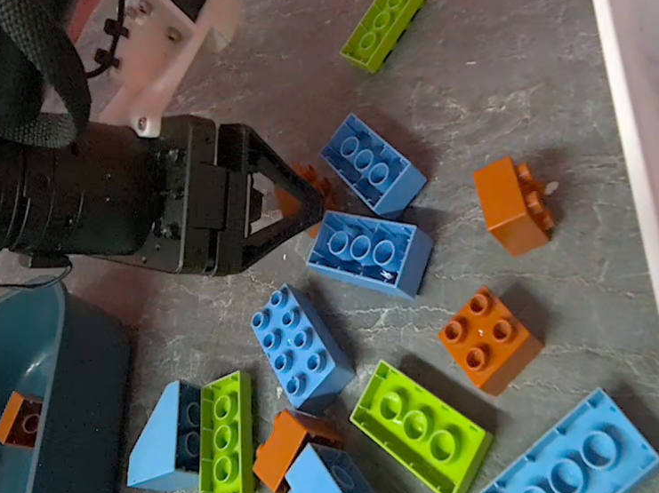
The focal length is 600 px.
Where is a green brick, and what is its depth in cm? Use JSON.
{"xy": [410, 422], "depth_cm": 27.8}
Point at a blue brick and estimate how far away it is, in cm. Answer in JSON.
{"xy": [588, 463], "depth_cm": 22.7}
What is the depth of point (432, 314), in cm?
30.5
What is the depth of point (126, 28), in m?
0.285
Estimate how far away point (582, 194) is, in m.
0.283
